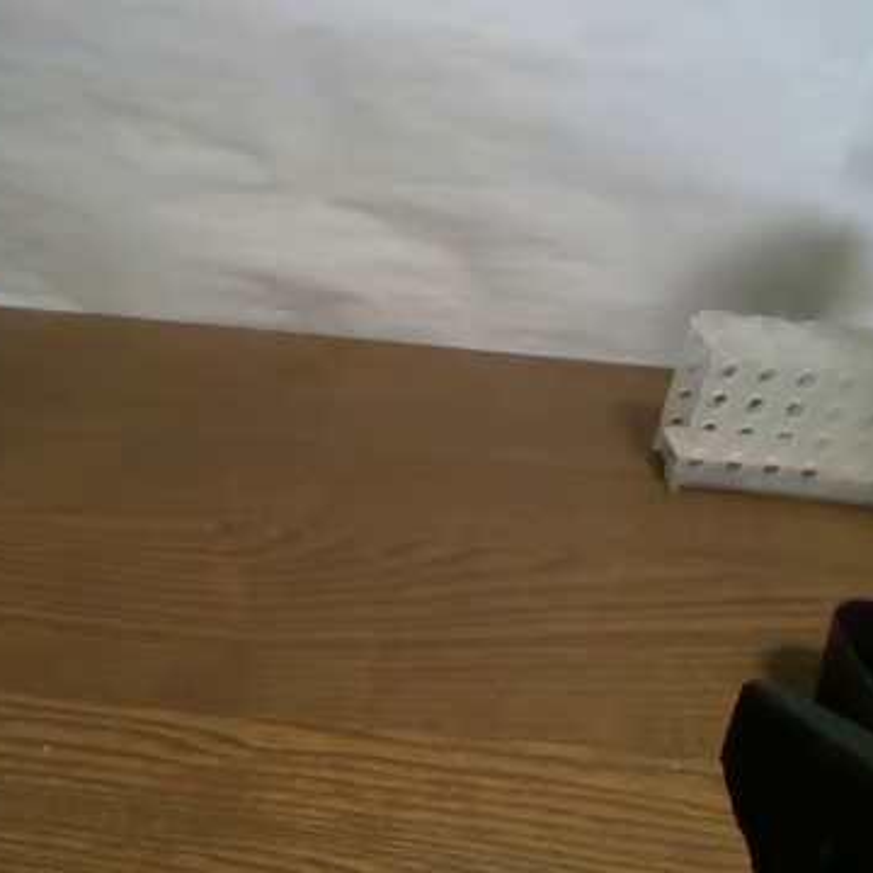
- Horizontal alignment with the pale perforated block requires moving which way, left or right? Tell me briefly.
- Right.
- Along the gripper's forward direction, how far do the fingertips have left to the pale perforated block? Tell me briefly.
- Roughly 34.9 cm.
